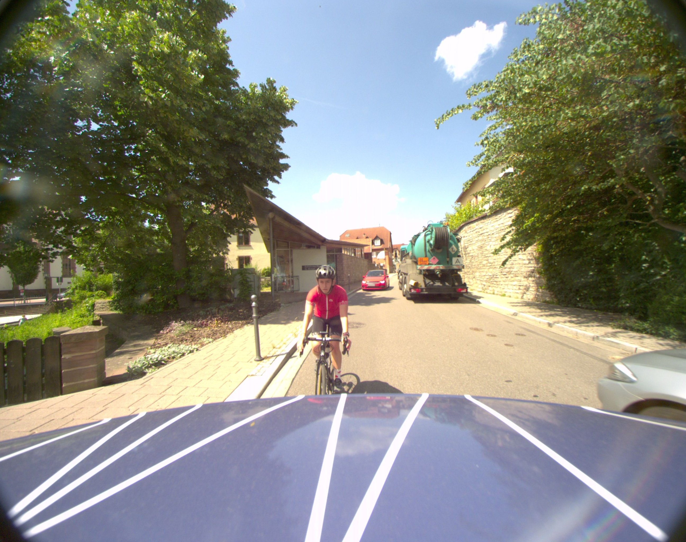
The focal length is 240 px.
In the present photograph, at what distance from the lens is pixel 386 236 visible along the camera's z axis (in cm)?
5664

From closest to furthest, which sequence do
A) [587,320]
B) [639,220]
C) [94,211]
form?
[639,220] < [587,320] < [94,211]

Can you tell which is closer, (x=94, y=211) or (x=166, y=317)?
(x=166, y=317)

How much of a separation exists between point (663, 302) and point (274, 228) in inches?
527

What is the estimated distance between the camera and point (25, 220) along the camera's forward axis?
7840 mm

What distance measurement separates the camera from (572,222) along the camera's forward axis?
653 centimetres

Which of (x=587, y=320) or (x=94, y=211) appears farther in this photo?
(x=94, y=211)

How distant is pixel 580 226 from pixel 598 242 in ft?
4.31

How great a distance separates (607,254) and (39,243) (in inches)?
786

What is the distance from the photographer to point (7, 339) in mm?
10778

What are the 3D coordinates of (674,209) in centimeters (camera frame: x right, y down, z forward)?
(695, -136, 507)

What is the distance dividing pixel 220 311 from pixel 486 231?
12762mm

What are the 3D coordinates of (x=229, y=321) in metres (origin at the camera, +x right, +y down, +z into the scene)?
(-3.59, 1.48, 7.51)

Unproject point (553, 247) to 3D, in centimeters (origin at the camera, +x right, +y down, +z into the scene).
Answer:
(660, -82, 759)

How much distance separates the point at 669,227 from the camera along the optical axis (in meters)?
4.66

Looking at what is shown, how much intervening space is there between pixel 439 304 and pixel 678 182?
23.2 feet

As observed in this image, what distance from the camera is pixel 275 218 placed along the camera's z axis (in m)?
10.8

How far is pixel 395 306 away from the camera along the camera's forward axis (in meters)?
10.6

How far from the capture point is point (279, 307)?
1002 centimetres

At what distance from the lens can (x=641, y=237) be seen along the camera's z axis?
5.40 m

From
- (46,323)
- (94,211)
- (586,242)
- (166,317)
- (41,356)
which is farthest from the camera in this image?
(46,323)

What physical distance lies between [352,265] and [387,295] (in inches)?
346
